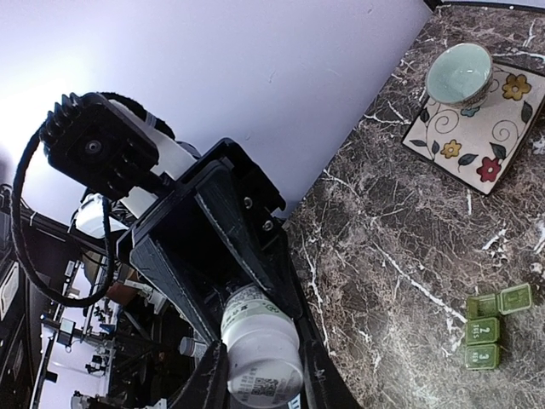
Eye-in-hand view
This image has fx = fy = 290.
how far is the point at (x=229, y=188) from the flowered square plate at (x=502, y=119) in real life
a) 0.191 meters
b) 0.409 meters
b
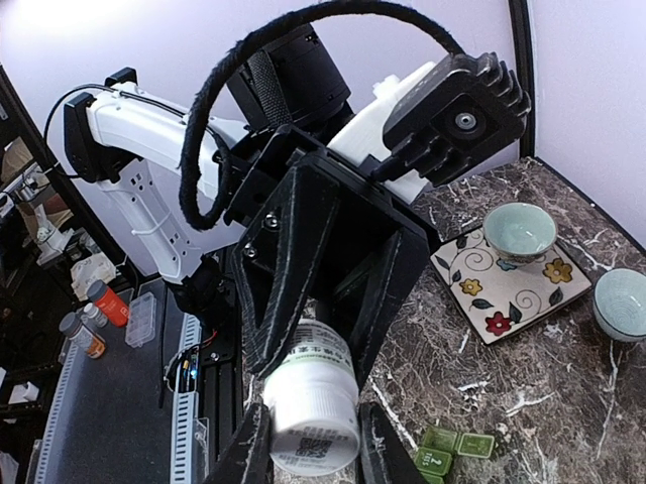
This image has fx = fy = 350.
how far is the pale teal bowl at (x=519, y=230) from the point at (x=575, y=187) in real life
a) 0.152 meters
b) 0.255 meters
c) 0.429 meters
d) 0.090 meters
b
